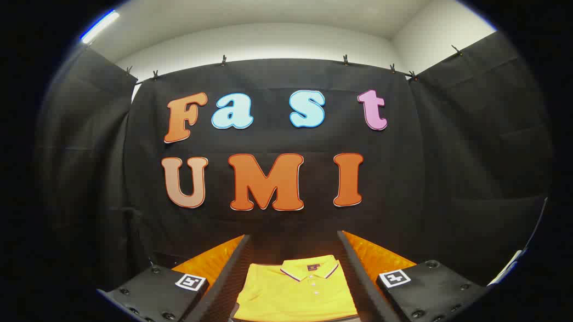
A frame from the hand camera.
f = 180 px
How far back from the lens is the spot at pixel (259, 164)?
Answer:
Around 89.2 centimetres.
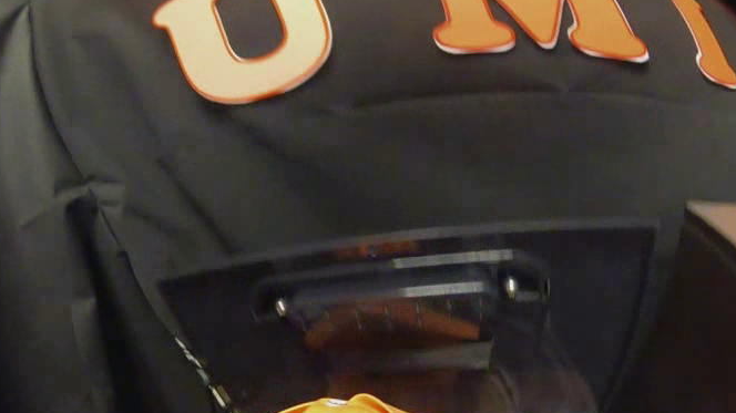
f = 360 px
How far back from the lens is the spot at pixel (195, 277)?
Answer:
Around 23.6 centimetres.
